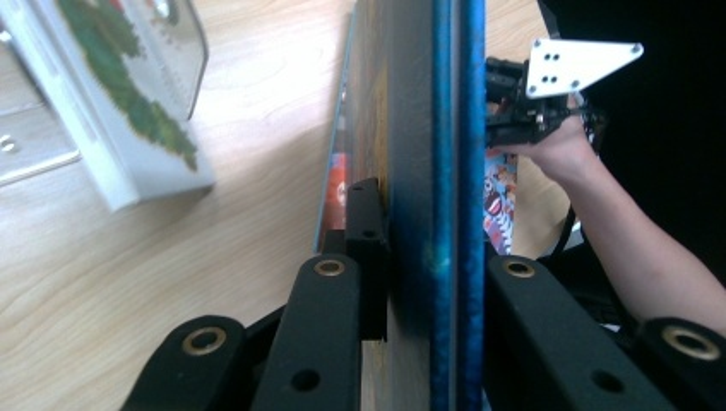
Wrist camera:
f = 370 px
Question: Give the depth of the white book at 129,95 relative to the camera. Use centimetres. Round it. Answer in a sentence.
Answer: The distance between the lens and the white book at 129,95 is 23 cm.

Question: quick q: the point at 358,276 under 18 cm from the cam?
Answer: Yes.

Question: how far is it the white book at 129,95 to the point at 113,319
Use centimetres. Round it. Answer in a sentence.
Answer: The Euclidean distance from the white book at 129,95 to the point at 113,319 measures 17 cm.

